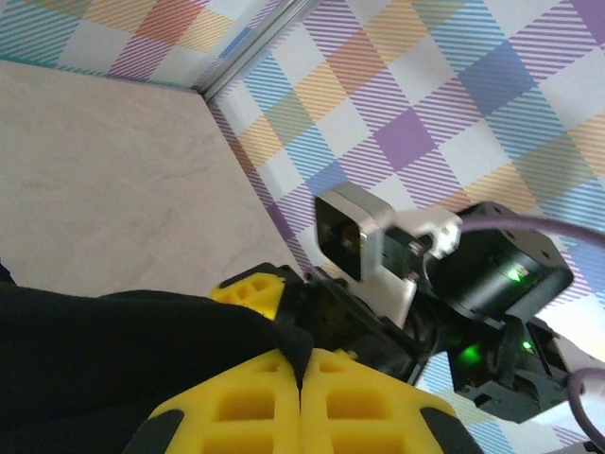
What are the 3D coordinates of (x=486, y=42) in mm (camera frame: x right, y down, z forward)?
(312, -307, 606)

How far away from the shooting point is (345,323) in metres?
0.208

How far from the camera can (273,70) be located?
778 mm

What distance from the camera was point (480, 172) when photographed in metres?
0.653

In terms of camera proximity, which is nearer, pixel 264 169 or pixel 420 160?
pixel 420 160

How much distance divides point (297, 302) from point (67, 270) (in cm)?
30.3

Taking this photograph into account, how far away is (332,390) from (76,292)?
413 millimetres

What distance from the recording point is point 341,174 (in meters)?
0.765

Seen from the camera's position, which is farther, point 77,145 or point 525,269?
point 77,145

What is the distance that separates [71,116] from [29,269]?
23.8cm

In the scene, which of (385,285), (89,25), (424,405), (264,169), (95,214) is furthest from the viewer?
(264,169)

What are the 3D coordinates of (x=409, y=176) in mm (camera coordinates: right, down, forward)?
(215, -99, 708)

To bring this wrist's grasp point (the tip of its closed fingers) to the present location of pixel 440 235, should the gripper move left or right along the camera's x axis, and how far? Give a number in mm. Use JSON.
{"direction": "right", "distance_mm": 76}

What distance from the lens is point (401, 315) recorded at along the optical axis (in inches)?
8.48

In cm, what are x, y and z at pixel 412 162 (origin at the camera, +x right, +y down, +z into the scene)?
(21.8, -12.5, 70.0)

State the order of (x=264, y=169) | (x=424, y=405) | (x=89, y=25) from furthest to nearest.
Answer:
(x=264, y=169), (x=89, y=25), (x=424, y=405)

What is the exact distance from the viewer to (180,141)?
66.4 cm

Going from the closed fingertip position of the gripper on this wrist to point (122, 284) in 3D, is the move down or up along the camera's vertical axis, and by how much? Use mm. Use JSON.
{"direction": "down", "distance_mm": 32}

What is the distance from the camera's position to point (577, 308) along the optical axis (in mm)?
634

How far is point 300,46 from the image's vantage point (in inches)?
29.26

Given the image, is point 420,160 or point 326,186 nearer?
point 420,160

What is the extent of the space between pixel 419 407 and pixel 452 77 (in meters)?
0.693

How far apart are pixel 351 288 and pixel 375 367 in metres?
0.066

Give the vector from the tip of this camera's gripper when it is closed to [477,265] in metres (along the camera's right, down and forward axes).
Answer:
(0.108, -0.013, 0.130)

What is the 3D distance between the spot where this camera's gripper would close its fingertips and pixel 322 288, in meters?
0.132

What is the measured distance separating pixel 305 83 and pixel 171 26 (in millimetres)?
272

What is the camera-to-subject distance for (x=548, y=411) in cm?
27.5
